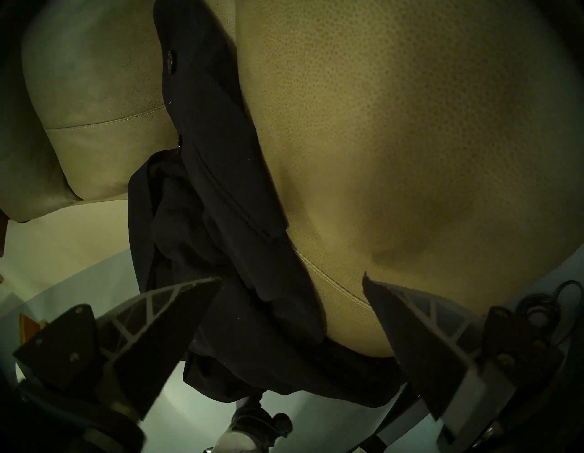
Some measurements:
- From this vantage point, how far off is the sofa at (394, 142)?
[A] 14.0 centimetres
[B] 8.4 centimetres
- [B] 8.4 centimetres
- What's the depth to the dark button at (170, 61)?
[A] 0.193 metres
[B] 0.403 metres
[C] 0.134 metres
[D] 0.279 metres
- [A] 0.193 metres
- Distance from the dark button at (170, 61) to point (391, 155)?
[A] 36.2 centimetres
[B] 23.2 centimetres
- [B] 23.2 centimetres
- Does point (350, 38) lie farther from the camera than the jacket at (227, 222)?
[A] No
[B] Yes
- [A] No
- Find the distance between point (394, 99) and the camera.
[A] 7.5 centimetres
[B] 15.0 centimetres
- [A] 7.5 centimetres
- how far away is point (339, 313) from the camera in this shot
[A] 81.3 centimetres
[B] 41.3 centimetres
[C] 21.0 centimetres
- [C] 21.0 centimetres
